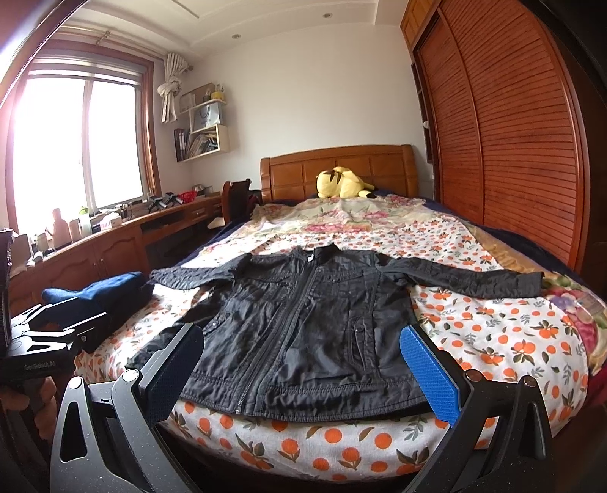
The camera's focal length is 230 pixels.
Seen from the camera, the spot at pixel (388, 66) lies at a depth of 151.9 centimeters.
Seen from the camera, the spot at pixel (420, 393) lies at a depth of 19.2 centimeters.
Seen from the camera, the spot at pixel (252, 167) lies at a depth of 211.8 centimeters.
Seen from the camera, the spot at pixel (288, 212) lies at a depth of 172.9 centimeters.
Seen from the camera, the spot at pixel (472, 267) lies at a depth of 52.4 centimeters.
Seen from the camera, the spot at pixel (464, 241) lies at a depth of 66.1 centimeters.
